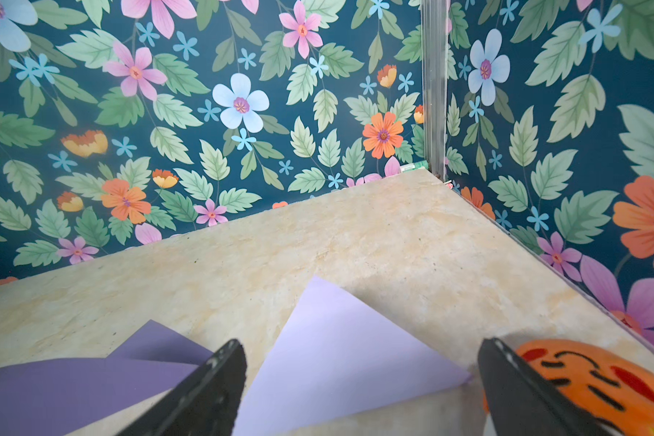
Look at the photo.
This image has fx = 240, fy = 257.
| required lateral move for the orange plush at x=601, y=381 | right |
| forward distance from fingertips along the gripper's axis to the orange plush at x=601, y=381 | 1.3 cm |
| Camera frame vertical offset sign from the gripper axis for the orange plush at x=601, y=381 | down |
